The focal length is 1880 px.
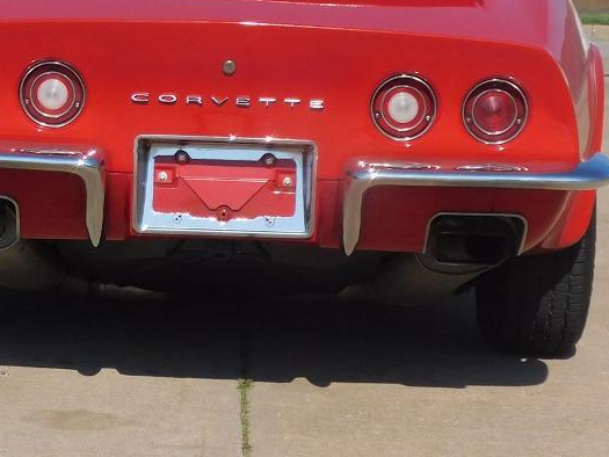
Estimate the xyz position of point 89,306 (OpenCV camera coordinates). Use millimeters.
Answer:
(-605, 221, 5293)

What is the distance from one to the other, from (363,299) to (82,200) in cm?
164

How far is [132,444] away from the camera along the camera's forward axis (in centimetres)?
395

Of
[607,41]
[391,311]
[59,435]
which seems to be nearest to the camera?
[59,435]

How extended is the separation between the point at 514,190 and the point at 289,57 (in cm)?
57

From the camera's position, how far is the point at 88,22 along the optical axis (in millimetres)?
4003

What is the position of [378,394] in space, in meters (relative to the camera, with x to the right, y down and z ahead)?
(0.17, 0.39, 4.47)

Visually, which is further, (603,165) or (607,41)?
(607,41)

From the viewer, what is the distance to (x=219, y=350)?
483 cm

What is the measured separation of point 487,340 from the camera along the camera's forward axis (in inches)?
194

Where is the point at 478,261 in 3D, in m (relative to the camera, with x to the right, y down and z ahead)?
(0.39, 0.07, 4.22)

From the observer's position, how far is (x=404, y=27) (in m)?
4.04

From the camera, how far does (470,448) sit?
4.04m

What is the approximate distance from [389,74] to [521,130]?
310 mm

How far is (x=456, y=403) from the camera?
14.5ft

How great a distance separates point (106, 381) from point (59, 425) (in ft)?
1.34

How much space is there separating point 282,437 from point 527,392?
2.53ft

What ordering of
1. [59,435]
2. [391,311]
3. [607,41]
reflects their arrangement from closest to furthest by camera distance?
[59,435] < [391,311] < [607,41]

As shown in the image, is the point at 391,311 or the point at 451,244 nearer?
the point at 451,244

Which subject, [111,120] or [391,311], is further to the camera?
[391,311]

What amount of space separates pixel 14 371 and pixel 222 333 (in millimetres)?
693

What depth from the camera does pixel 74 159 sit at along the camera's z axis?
395 cm

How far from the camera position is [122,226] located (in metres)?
4.10
